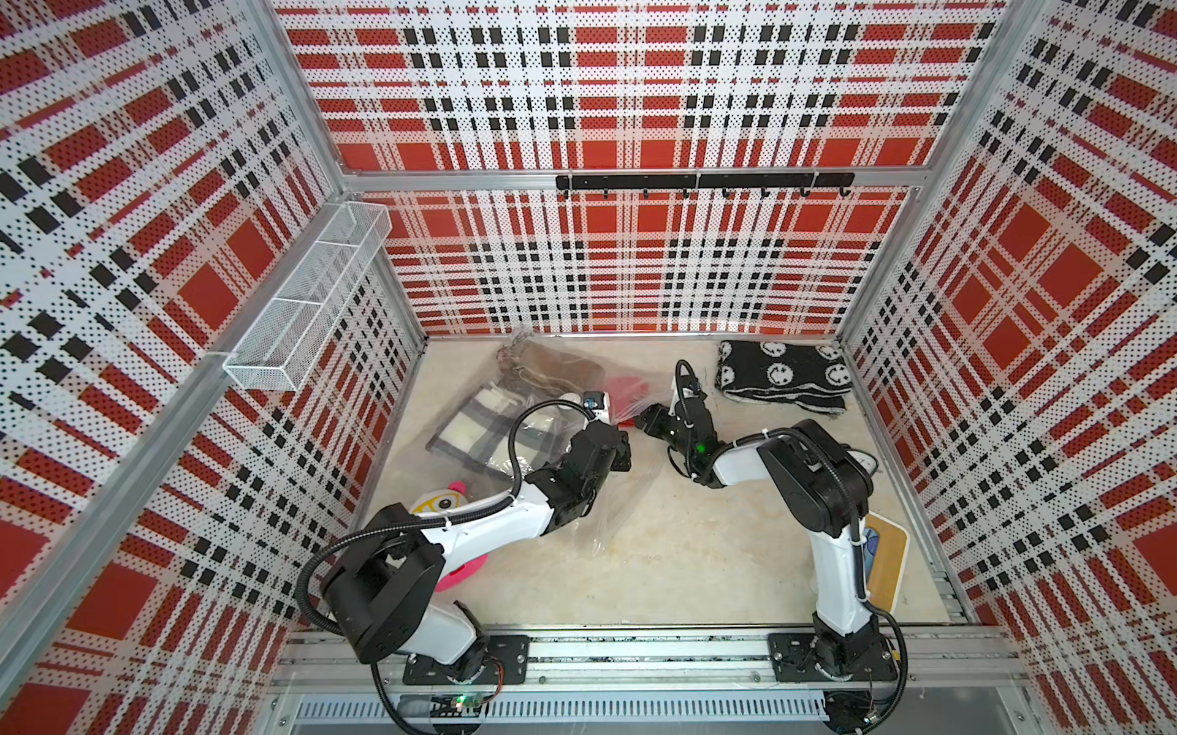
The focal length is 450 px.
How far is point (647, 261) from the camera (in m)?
1.115
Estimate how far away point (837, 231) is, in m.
1.035
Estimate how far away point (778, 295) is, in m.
1.196
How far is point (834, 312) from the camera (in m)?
1.218
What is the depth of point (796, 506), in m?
0.575
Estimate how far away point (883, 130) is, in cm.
85.9
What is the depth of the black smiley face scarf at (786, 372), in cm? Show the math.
Opposite edges: (718, 361), (853, 382)
True span ≈ 31.1 cm
Span in the image = √((853 - 718)² + (382 - 361)²) = 137 px
Distance = focal length · true span / span in the image = 450 · 31.1 / 137 = 102.2 cm
